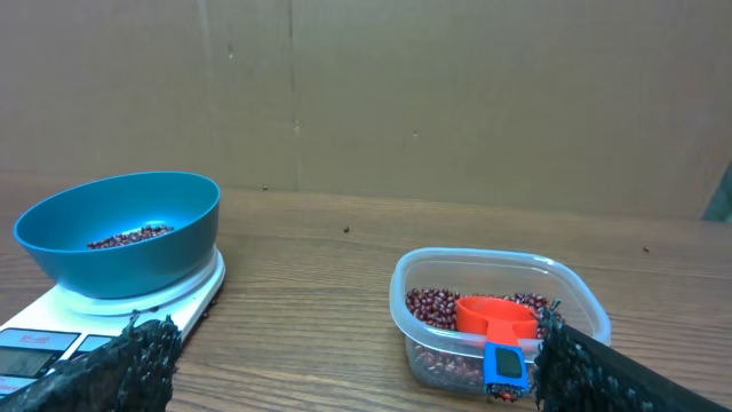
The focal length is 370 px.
Q: At what distance from the camera does the orange scoop appear?
A: 26.5cm.
Q: Along the gripper's pointing direction, how far is the fingertip plane from the blue bowl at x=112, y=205?
A: 29.7cm.
Q: How far apart sideways are the gripper tips and the blue bowl, and in what direction?
A: Left: 28.0cm.
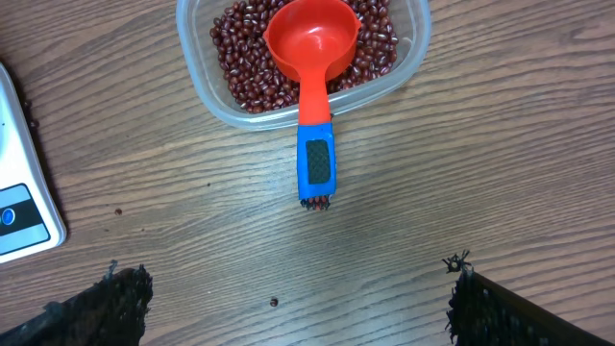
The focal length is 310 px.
Q: At what distance from the camera does the bowl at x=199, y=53 appear?
A: 21.1cm.
Q: Along the gripper's pointing direction, how far is the fingertip plane from the scoop?
A: 19.3cm.
Q: How far apart sideways are the gripper tips and the bowl, and in what direction?
A: Left: 7.3cm.
